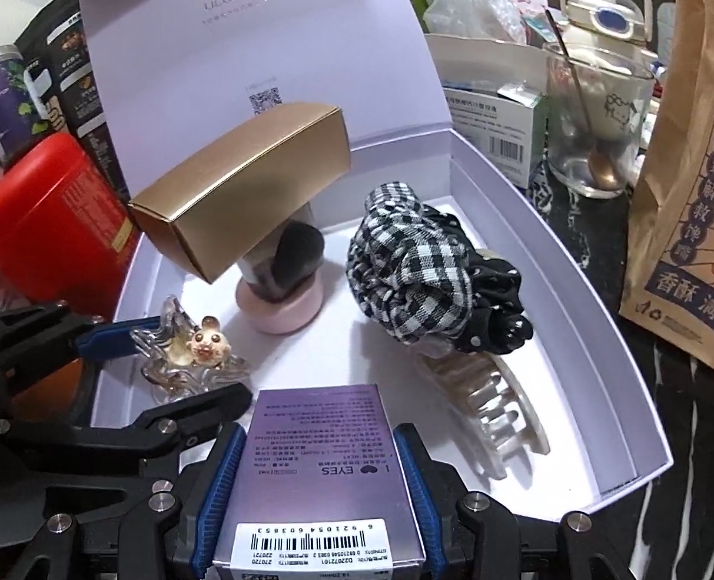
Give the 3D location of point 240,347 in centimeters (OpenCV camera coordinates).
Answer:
(-6.9, 3.3, 20.4)

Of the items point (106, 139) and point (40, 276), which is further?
point (106, 139)

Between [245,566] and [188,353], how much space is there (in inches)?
4.19

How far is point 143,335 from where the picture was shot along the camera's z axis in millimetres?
149

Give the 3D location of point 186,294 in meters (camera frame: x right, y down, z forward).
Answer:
(-0.124, 0.001, 0.245)

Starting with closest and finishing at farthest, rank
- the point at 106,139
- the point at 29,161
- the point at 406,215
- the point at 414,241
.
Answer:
the point at 414,241
the point at 406,215
the point at 29,161
the point at 106,139

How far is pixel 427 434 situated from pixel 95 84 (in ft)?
1.097

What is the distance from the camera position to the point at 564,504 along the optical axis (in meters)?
0.117

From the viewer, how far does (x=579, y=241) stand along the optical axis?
21.4 cm

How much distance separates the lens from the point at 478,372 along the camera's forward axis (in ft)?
0.466

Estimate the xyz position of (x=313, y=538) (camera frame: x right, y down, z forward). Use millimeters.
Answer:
(-9, 56, 67)

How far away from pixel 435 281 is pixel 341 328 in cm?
12.0

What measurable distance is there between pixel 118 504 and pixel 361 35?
0.263m

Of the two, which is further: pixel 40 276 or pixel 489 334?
pixel 40 276

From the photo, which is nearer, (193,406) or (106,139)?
(193,406)

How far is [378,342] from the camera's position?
188mm

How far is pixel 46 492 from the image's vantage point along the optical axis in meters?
0.059

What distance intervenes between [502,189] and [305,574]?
0.186m

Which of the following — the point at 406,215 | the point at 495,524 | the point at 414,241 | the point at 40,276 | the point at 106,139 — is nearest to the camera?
the point at 495,524

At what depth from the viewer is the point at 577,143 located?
9.93 inches

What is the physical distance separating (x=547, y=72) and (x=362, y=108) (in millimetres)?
143

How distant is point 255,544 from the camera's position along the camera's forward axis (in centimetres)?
6.4

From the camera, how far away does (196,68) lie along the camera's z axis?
19.0cm
